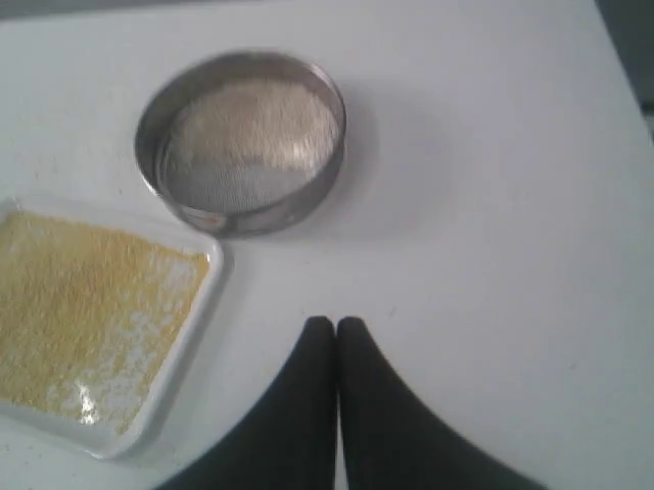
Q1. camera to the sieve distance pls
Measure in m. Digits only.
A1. 0.505

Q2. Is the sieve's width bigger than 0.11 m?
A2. yes

